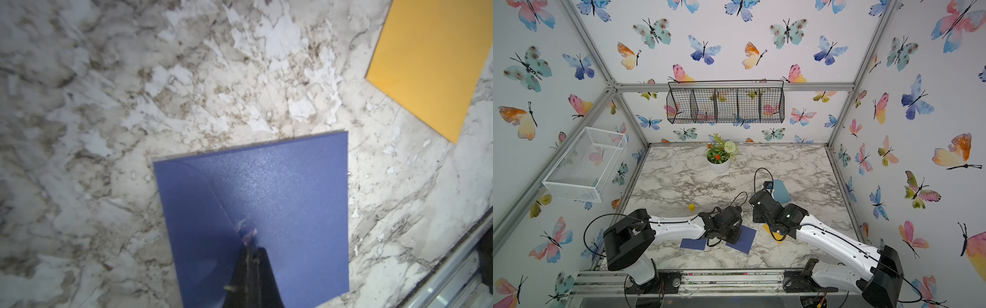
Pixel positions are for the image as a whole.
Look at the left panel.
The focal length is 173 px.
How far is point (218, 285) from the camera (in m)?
0.091
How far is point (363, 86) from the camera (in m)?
0.106
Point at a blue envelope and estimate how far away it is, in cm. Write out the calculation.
Location: (293, 199)
Opposite edges: (170, 243), (348, 216)
Size in the image = √((348 − 170)² + (243 − 216)²) = 180 px
True size ≈ 10.5 cm
Depth = focal length × true size ÷ size in the image = 173 × 10.5 ÷ 180 = 10.1 cm
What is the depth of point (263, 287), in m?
0.065
